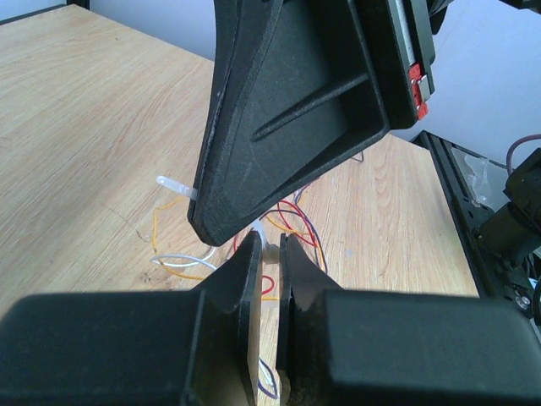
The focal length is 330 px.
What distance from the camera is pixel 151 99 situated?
1.474 ft

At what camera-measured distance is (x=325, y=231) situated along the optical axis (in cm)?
38.1

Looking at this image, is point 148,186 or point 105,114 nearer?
point 148,186

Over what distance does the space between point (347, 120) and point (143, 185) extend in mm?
261

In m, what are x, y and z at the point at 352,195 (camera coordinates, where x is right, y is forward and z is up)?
(0.111, 0.447, 0.011)

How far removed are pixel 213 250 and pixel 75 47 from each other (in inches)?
15.39

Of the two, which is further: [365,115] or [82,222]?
[82,222]

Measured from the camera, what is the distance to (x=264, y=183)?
11.6cm

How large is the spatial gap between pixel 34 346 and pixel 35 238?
0.283 meters

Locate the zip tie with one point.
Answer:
(172, 184)

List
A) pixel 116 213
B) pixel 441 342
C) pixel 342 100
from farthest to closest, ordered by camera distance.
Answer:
pixel 116 213
pixel 342 100
pixel 441 342

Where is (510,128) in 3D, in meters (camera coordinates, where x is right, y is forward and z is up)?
(0.479, 0.655, 0.152)

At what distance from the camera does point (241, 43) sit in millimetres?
108

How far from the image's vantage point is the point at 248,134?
10.9 centimetres

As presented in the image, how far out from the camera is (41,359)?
3.0 centimetres

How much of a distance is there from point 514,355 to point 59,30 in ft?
2.089

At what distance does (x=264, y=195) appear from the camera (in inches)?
4.58

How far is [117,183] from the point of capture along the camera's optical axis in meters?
0.329
